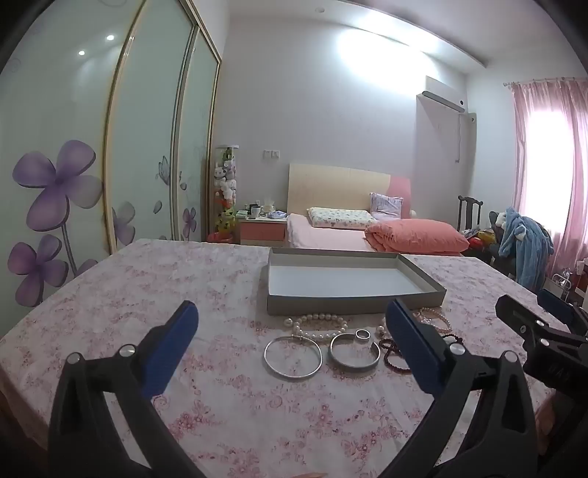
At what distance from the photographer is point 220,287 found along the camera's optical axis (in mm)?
383

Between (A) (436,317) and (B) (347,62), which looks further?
(B) (347,62)

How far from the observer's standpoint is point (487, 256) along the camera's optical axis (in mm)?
1837

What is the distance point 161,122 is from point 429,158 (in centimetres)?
293.7

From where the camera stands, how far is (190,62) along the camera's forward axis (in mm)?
1202

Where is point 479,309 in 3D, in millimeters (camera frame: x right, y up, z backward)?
(383, -142, -332)

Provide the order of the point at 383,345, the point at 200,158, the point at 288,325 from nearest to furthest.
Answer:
the point at 383,345 → the point at 288,325 → the point at 200,158

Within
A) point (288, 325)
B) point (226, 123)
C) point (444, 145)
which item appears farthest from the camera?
point (444, 145)

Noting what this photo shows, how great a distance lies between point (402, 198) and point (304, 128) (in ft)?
4.56

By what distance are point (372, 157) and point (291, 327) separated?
251.5cm

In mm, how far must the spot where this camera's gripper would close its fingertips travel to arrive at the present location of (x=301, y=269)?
359

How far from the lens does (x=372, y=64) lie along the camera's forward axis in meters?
2.03

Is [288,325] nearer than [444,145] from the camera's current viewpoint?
Yes

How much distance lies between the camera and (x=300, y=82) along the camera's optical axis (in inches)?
81.92

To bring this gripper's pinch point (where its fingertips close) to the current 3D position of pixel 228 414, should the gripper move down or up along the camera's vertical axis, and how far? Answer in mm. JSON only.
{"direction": "down", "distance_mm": 127}

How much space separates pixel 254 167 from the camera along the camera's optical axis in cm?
232.4

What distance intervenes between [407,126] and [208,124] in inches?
92.17

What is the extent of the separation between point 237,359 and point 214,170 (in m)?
2.19

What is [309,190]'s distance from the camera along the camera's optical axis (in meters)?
2.37

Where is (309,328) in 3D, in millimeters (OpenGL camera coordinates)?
(24, -125, -300)

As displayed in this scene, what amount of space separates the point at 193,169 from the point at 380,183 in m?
1.98

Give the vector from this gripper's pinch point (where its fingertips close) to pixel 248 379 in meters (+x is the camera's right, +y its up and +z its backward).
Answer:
(-0.047, -0.113, -0.073)

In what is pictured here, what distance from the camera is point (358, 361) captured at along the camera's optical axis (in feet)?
0.78

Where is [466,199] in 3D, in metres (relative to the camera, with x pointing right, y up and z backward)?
(2.138, 0.504, -2.150)

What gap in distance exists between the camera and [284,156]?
231.5 cm

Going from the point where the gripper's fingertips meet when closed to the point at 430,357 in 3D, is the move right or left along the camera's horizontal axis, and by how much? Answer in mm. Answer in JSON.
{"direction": "right", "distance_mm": 50}
